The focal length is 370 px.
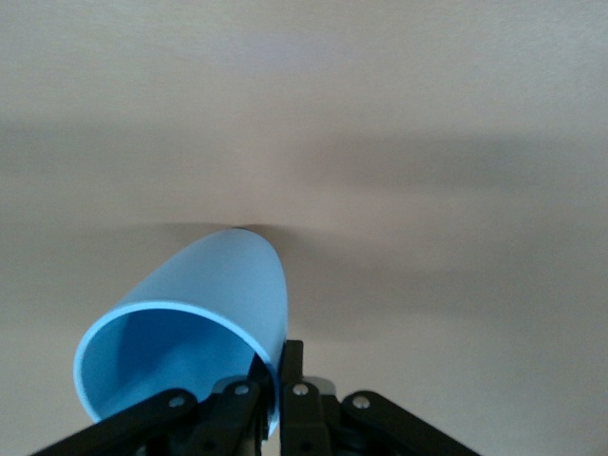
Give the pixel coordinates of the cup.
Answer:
(199,322)

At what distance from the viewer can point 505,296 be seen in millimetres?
252

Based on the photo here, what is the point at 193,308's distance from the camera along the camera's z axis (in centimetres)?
11.8

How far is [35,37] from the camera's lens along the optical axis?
19.4 cm

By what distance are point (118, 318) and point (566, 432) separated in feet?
1.16

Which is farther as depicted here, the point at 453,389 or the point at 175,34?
the point at 453,389

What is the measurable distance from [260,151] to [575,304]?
239mm

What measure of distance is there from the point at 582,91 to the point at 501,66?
49mm

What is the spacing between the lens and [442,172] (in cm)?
21.9

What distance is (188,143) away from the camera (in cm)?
21.5

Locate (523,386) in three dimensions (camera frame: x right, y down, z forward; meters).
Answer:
(0.169, 0.122, 0.283)

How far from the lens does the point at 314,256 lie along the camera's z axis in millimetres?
242

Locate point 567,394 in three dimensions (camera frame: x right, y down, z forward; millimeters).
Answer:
(205, 130, 286)

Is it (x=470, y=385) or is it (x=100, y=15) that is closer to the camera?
(x=100, y=15)

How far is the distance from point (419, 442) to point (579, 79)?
211 millimetres

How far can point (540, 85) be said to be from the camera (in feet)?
0.66

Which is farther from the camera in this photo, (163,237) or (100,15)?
(163,237)

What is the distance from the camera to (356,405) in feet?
0.35
